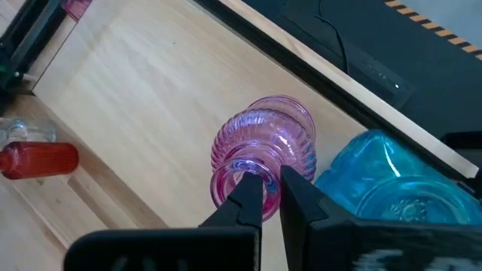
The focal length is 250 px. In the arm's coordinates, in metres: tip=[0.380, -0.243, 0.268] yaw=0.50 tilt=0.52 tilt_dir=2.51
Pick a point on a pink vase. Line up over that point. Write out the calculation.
Pink vase: pixel (263, 153)
Going straight down, the gripper lands at: (289, 169)
Error right in the picture ≈ -0.004 m
Error up in the picture ≈ 0.010 m
Picture right, in the arm's axes = (cos(yaw), sin(yaw)) = (cos(0.50), sin(0.50)) = (0.878, 0.479)
Picture up, in the arm's axes = (-sin(yaw), cos(yaw)) = (-0.479, 0.878)
Move = error right × picture right + error up × picture up = -0.004 × (0.878, 0.479) + 0.010 × (-0.479, 0.878) = (-0.008, 0.007) m
Goal = tip + move = (0.380, -0.243) + (-0.008, 0.007) = (0.372, -0.236) m
Distance to move = √((-0.008)² + 0.007²) = 0.011 m
Already lined up (within 0.02 m)? 0.011 < 0.02, so yes
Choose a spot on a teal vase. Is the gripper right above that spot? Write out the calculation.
Teal vase: pixel (388, 177)
Going straight down, the gripper lands at: (289, 169)
Error right in the picture ≈ 0.054 m
Error up in the picture ≈ -0.001 m
Picture right, in the arm's axes = (cos(yaw), sin(yaw)) = (cos(0.50), sin(0.50)) = (0.878, 0.479)
Picture up, in the arm's axes = (-sin(yaw), cos(yaw)) = (-0.479, 0.878)
Move = error right × picture right + error up × picture up = 0.054 × (0.878, 0.479) + (-0.001) × (-0.479, 0.878) = (0.048, 0.025) m
Goal = tip + move = (0.380, -0.243) + (0.048, 0.025) = (0.428, -0.218) m
Distance to move = √(0.048² + 0.025²) = 0.054 m
Lined up (within 0.02 m)? 0.054 ≥ 0.02, so no
